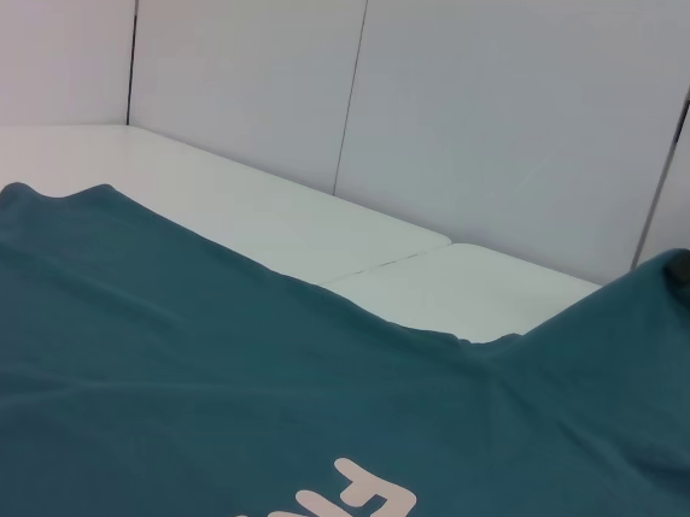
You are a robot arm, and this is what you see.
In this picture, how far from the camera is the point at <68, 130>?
101.5 cm
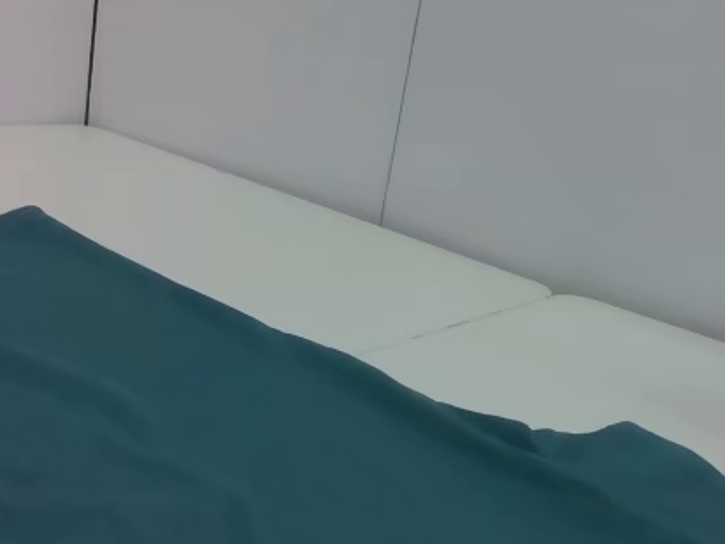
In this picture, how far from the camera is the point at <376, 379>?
55.8 cm
